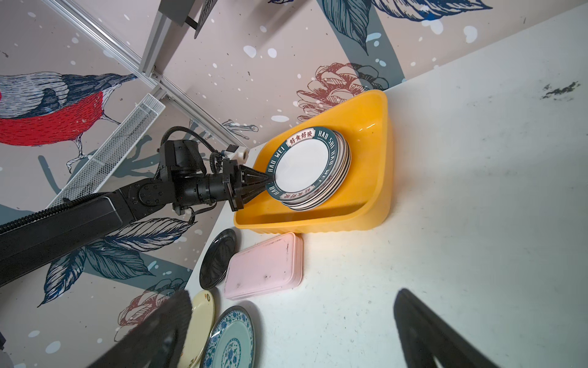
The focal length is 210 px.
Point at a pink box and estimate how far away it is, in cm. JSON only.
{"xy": [264, 270], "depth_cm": 38.3}
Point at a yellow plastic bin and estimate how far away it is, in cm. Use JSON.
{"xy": [364, 137], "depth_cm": 42.4}
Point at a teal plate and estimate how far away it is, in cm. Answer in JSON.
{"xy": [229, 349], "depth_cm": 37.9}
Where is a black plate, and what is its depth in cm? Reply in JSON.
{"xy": [221, 249], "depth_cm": 56.2}
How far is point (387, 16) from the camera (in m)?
0.38
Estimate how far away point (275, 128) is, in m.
0.72
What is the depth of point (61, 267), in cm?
50.7
